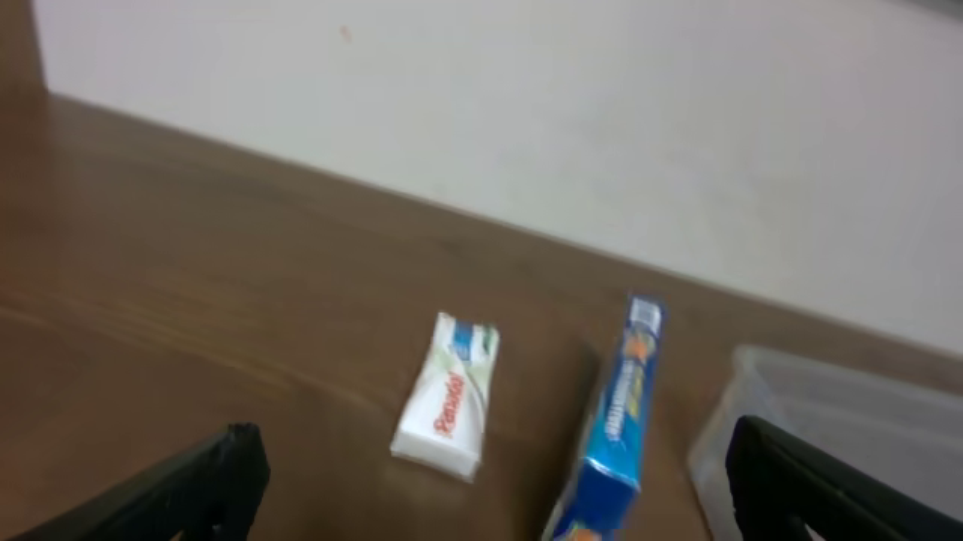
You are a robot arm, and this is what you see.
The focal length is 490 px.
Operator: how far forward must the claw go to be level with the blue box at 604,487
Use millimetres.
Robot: The approach depth from the fingertips to the blue box at 604,487 is about 72 millimetres.
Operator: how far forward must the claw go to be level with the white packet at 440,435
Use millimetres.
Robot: The approach depth from the fingertips to the white packet at 440,435 is about 141 millimetres.
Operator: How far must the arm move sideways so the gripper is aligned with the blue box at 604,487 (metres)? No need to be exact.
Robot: The lateral shift required before the jaws line up with the blue box at 604,487 is 0.05 metres right.
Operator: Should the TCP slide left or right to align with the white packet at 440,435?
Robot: To center on the white packet at 440,435, the arm must translate left.
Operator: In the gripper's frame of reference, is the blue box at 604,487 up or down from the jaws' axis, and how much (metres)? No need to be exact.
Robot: The TCP, moving up or down in the end effector's frame to center on the blue box at 604,487, needs to go 0.10 metres down.
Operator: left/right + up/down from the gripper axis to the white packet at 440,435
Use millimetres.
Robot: To center the white packet at 440,435 on the tool axis, the gripper moves 26 millimetres left and 137 millimetres down.
